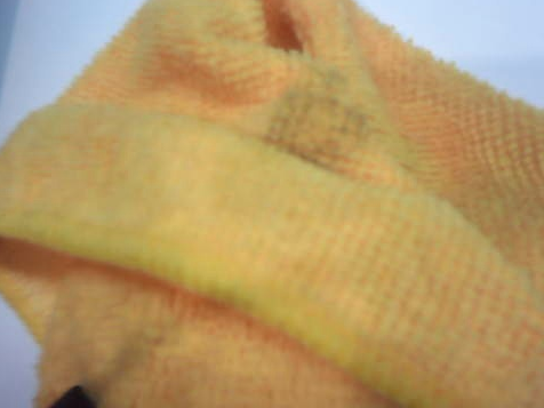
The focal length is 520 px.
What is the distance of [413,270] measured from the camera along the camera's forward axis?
8.1cm

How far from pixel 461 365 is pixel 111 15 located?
104 mm

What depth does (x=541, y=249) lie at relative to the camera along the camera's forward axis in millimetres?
93

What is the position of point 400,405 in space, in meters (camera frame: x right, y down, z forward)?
(0.018, 0.029, 0.075)

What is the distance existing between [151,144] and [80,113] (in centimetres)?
1.9

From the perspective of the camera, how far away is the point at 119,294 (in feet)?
0.32

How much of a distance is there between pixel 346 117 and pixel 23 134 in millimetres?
67

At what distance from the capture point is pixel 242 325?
0.275ft

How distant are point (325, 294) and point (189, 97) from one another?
0.05 metres

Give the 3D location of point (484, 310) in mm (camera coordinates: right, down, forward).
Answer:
(32, 16, 80)

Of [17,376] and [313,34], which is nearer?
[313,34]

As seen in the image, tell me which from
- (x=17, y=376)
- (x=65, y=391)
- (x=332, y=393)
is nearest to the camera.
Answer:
(x=332, y=393)

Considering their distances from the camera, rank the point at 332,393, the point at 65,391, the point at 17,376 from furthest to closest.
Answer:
the point at 17,376 → the point at 65,391 → the point at 332,393

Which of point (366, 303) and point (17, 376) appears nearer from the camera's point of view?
point (366, 303)

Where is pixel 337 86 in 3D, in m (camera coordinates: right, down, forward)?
(0.012, -0.022, 0.096)

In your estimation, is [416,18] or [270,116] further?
[416,18]

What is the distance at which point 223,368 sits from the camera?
8.1 cm

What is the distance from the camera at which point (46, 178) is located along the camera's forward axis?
0.334 ft

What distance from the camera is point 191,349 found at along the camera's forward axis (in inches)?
3.31

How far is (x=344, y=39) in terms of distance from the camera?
99 millimetres

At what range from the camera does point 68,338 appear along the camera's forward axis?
0.10 m

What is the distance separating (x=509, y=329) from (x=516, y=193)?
30 mm
